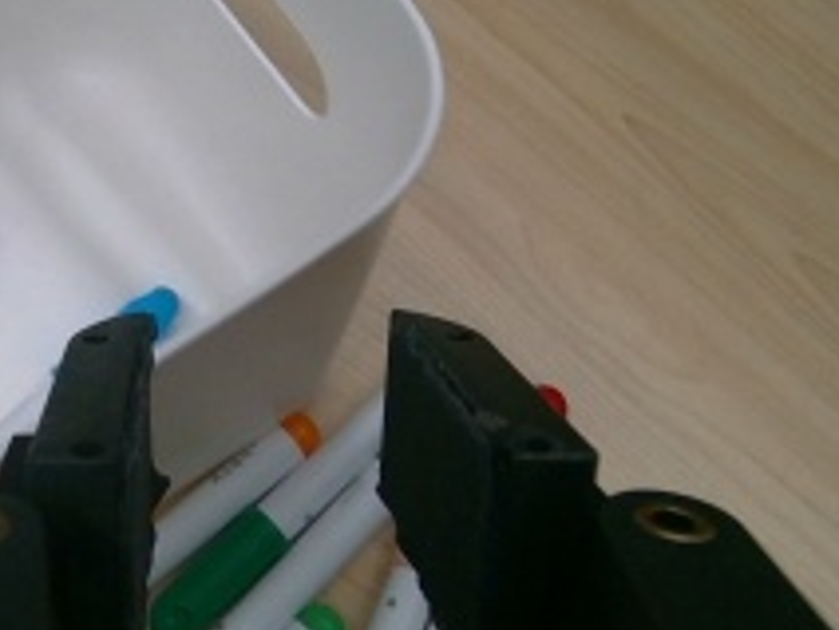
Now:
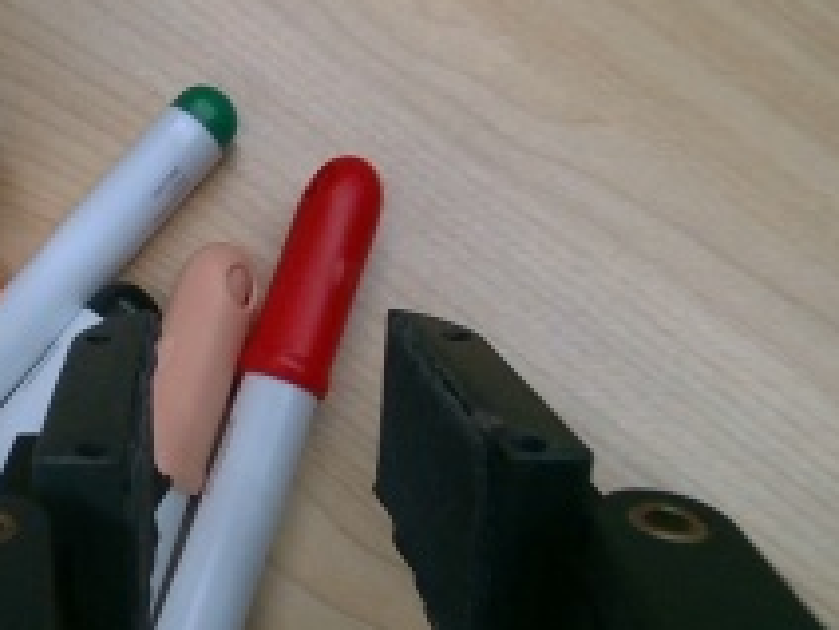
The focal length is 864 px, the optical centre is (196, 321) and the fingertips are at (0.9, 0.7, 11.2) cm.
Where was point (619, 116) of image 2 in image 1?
[713, 378]
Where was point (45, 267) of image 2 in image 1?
[357, 431]
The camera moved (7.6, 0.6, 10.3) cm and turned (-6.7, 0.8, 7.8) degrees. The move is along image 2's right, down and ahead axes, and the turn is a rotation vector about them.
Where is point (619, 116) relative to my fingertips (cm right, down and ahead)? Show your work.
In image 1: (713, 378)
Lens distortion: small
Without the rotation = (713, 378) rotated by (6.7, -0.8, -7.8) degrees = (695, 207)
Disparity in y = 207 − 116 = 91 px
Pixels from centre = 207 − 321 = -114 px
Depth = (focal length × move down − pixels from centre × move ahead) ÷ disparity = (864 × 0.6 − (-114) × 10.3) ÷ 91 = (518.4 − (-1174.2)) ÷ 91 = 1692.6 ÷ 91 = 18.6 cm
Right of the camera = (x − centre x) × depth ÷ focal length = (619 − 196) × 18.6 ÷ 864 = 9.1 cm
Down from the camera = (y − centre y) × depth ÷ focal length = (116 − 321) × 18.6 ÷ 864 = -4.4 cm
Offset = (right, down, depth) − fingertips = (9.1, -4.4, 18.6) − (0.9, 0.7, 11.2) = (8.2, -5.1, 7.4) cm
Between the fingers? no
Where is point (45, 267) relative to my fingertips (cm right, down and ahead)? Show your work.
In image 1: (357, 431)
Lens distortion: small
Without the rotation = (357, 431) rotated by (6.7, -0.8, -7.8) degrees = (350, 308)
Disparity in x = 350 − 45 = 305 px
Pixels from centre = 350 − 196 = 154 px
Depth = (focal length × move right − pixels from centre × move ahead) ÷ disparity = (864 × 7.6 − 154 × 10.3) ÷ 305 = (6566.4 − 1586.2) ÷ 305 = 4980.2 ÷ 305 = 16.3 cm
Right of the camera = (x − centre x) × depth ÷ focal length = (45 − 196) × 16.3 ÷ 864 = -2.8 cm
Down from the camera = (y − centre y) × depth ÷ focal length = (267 − 321) × 16.3 ÷ 864 = -1.0 cm
Offset = (right, down, depth) − fingertips = (-2.8, -1.0, 16.3) − (0.9, 0.7, 11.2) = (-3.7, -1.7, 5.1) cm
Between the fingers? no
